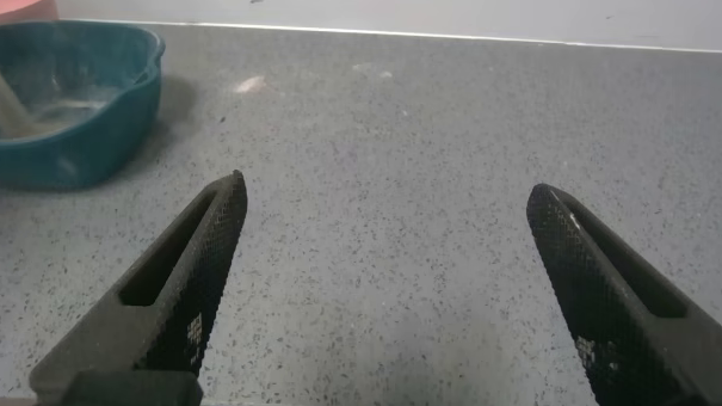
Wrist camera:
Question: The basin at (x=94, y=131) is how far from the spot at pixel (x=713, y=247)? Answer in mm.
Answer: Close to 525 mm.

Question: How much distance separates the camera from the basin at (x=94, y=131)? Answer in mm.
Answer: Somewhere near 308 mm.

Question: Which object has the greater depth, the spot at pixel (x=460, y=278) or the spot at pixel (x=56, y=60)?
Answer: That's the spot at pixel (x=56, y=60).

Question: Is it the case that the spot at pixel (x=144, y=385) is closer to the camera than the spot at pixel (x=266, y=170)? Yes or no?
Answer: yes

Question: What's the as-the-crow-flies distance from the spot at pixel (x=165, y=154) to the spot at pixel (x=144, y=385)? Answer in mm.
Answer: That's roughly 378 mm.

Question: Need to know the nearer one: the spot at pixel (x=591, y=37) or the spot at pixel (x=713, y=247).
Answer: The closer one is the spot at pixel (x=713, y=247).

